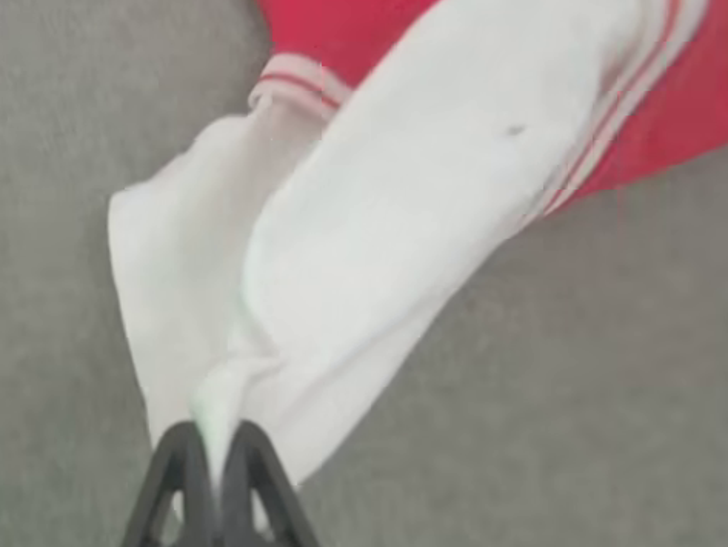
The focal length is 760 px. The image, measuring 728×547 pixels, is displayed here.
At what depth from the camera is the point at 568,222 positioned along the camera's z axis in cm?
21.2

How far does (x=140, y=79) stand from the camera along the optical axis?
21.6cm

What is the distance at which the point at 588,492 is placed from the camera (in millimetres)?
187

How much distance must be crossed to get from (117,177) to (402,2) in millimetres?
97

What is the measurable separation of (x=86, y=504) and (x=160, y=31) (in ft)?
0.46

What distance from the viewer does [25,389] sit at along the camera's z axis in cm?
17.6

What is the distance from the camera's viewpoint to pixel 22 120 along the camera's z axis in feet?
0.68

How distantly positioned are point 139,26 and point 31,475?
136 mm

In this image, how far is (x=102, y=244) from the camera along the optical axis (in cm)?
19.3

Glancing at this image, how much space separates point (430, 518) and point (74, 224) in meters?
0.12

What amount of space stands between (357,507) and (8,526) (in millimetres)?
83

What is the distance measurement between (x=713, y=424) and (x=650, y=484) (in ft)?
0.07

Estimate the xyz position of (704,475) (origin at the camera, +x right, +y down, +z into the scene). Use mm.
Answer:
(80, 48, 193)

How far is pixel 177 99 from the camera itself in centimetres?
21.4

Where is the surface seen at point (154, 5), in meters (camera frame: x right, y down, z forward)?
(-0.064, -0.082, 0.228)

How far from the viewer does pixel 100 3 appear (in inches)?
8.91

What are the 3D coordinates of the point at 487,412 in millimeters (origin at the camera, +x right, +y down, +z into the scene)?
(29, 34, 190)

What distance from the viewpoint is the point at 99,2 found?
0.23 meters
